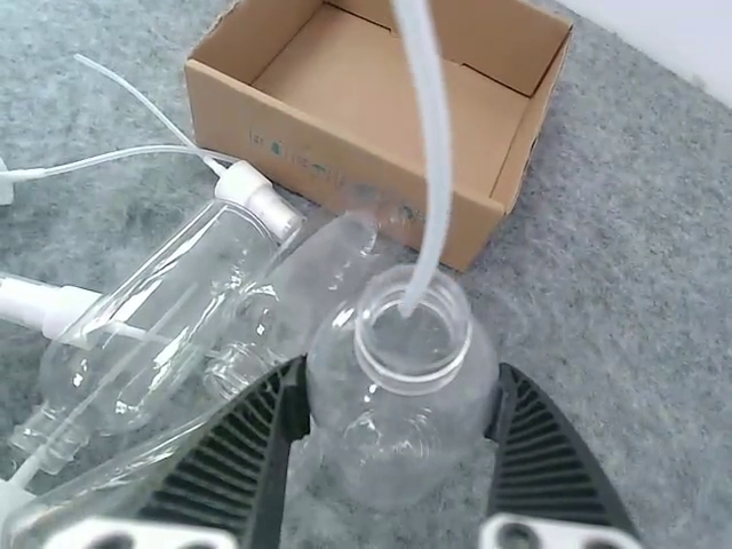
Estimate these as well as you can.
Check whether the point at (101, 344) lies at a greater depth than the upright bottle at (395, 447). yes
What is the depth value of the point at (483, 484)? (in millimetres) 211 millimetres from the camera.
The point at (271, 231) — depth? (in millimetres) Estimated at 235 millimetres.
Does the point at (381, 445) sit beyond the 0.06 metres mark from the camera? yes
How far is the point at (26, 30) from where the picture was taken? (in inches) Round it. Close to 11 inches.
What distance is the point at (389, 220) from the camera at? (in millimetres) 237 millimetres from the camera.
